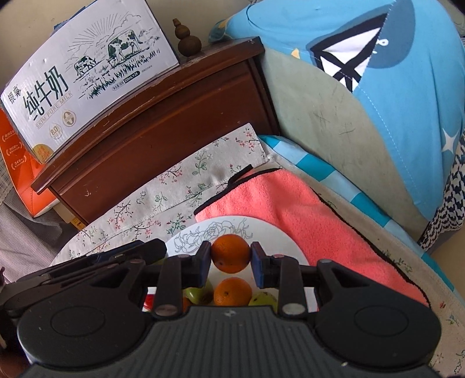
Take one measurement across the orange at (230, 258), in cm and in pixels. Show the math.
Real size ≈ 2.5 cm
Endpoints: (230, 234), (230, 273)
Apparent size = 273 − 234 = 39 px
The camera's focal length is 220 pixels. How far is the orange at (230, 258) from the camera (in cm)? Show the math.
Distance = focal length × real size / apparent size = 220 × 2.5 / 39 = 14.1 cm
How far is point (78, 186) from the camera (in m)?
0.335
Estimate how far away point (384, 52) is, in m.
0.099
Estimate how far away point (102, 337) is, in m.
0.039
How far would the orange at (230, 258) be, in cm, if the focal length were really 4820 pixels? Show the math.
Distance = focal length × real size / apparent size = 4820 × 2.5 / 39 = 309.0 cm
